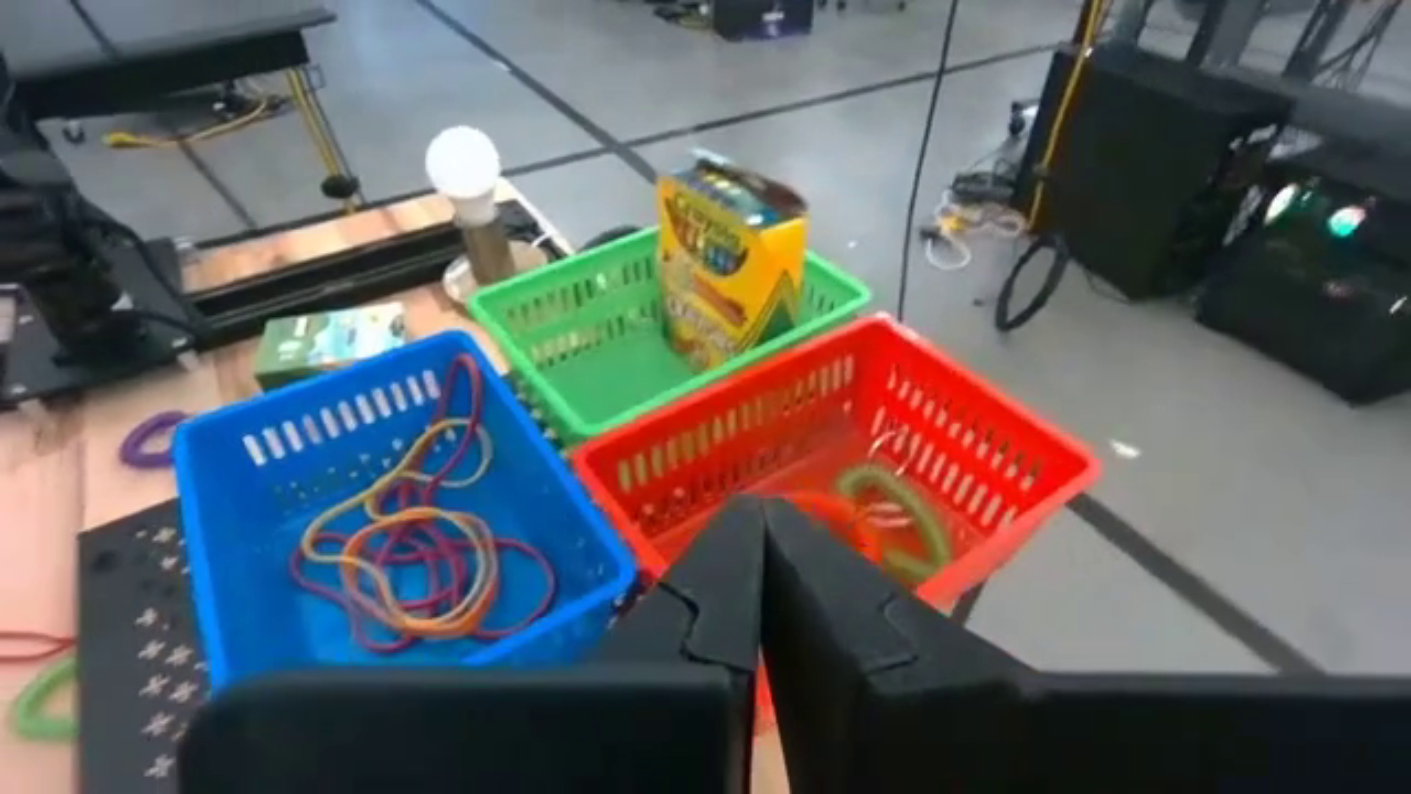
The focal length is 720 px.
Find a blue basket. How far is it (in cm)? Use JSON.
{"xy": [378, 519], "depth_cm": 28.4}
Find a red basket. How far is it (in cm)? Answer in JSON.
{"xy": [885, 442], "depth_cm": 32.0}
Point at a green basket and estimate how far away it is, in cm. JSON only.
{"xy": [660, 331], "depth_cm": 38.6}
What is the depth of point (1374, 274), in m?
1.719
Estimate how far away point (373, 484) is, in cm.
30.2
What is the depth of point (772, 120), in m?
3.219
